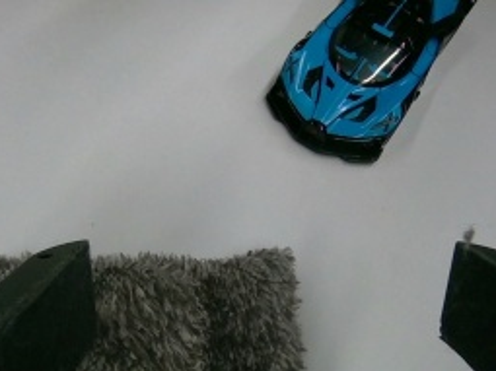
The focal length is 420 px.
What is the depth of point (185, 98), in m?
0.22
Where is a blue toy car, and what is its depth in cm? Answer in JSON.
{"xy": [364, 67], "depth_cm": 21.7}
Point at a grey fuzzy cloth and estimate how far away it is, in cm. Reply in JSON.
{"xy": [209, 350], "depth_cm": 14.6}
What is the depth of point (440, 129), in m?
0.24
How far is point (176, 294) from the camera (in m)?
0.14
